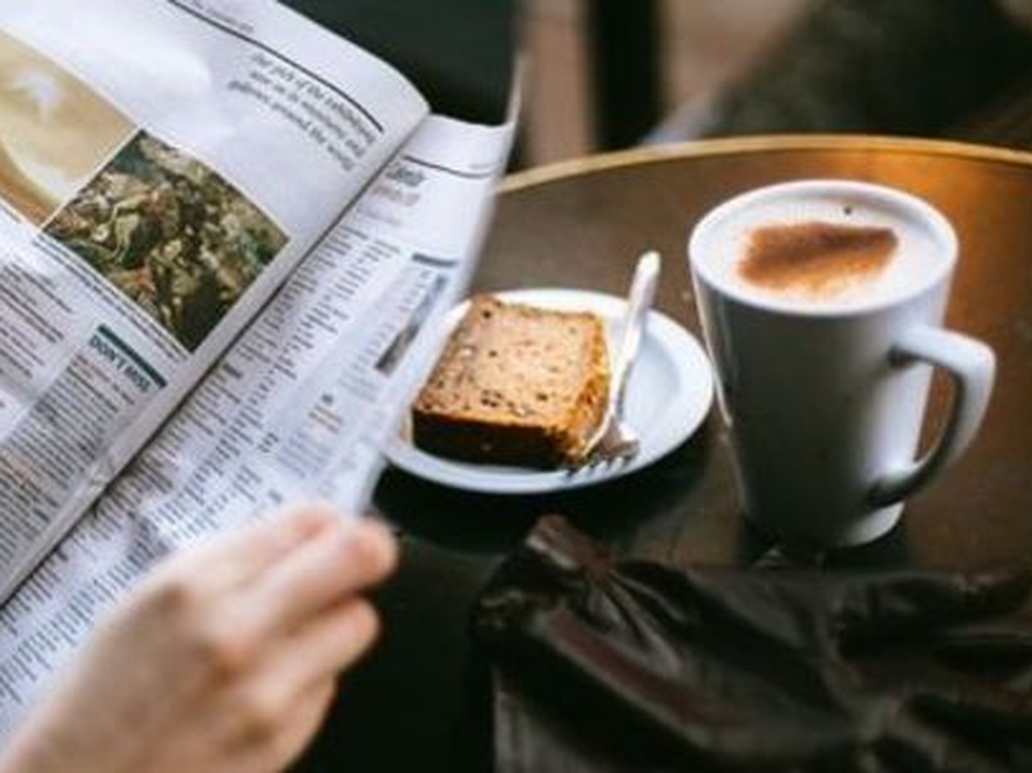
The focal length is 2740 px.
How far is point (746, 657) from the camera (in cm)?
101.5
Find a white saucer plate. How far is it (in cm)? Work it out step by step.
Position in the image: (644, 403)
Opposite edges: (400, 469), (705, 357)
Size in pixels = sqrt((705 - 400)^2 + (469 - 357)^2) = 325 px
Physical size: about 13.8 cm
Distance from the camera = focal length * physical size / size in pixels = 2740 * 13.8 / 325 = 116.3 cm
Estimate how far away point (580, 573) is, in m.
1.050
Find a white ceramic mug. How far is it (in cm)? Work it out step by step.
Position in the image: (835, 369)
Opposite edges: (814, 181), (852, 542)
Size in pixels = sqrt((852 - 814)^2 + (542 - 181)^2) = 363 px
Physical size: about 14.0 cm
Distance from the camera = focal length * physical size / size in pixels = 2740 * 14.0 / 363 = 105.7 cm
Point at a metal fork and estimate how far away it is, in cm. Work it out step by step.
Position in the image: (629, 347)
Opposite edges: (601, 466), (651, 253)
Size in pixels = sqrt((651 - 601)^2 + (466 - 253)^2) = 219 px
Physical size: about 9.1 cm
Distance from the camera = focal length * physical size / size in pixels = 2740 * 9.1 / 219 = 113.9 cm
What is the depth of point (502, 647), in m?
1.043
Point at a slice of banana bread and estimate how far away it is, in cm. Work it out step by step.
Position in the image: (514, 387)
Opposite edges: (413, 430), (606, 347)
Size in pixels = sqrt((606 - 413)^2 + (430 - 347)^2) = 210 px
Physical size: about 8.9 cm
Distance from the camera = focal length * physical size / size in pixels = 2740 * 8.9 / 210 = 116.1 cm
